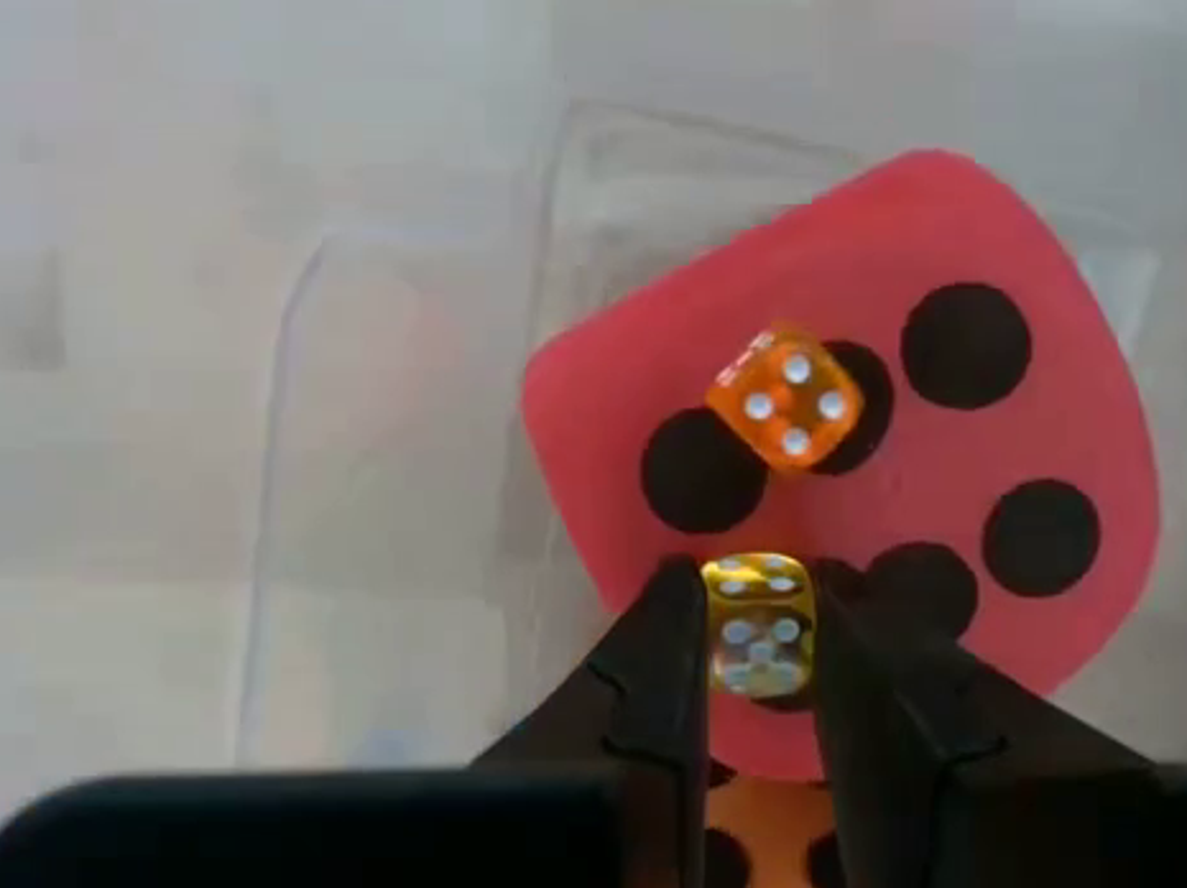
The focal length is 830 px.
the small orange translucent die @ 784,404 distance from viewpoint: 10.8 centimetres.
true width of the small orange translucent die @ 784,404: 1.7 centimetres.
the small yellow translucent die @ 761,621 / the small orange translucent die @ 784,404 distance: 2.8 centimetres.
